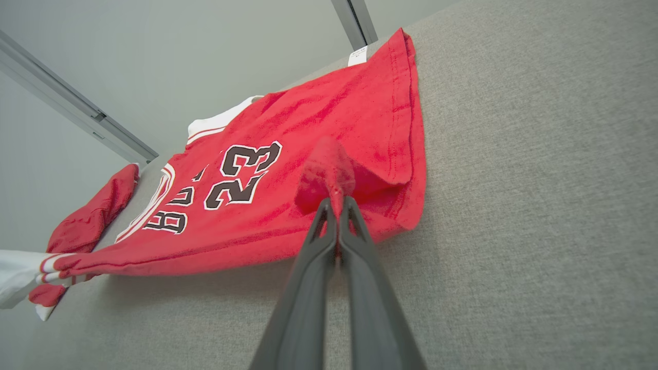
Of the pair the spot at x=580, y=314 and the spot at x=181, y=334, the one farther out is the spot at x=181, y=334.
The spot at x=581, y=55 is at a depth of 0.180 m.
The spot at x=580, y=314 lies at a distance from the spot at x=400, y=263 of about 0.084 m.
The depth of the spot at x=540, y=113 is 0.167 m.
